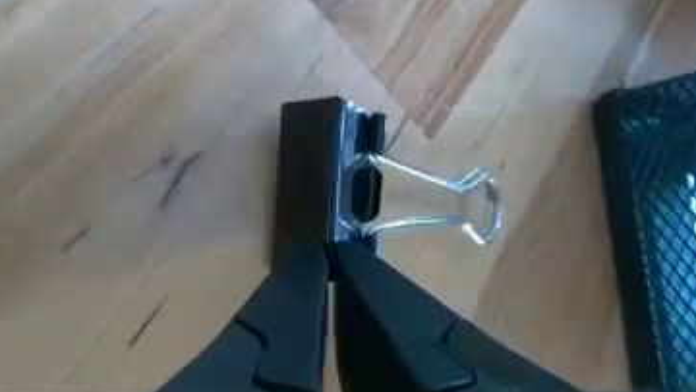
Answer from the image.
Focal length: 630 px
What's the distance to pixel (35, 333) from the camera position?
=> approx. 95 mm
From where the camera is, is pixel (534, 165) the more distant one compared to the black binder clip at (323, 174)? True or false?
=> true
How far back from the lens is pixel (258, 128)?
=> approx. 123 mm
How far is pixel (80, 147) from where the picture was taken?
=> approx. 102 mm
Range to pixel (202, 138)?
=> approx. 116 mm
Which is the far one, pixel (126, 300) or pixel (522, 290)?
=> pixel (522, 290)
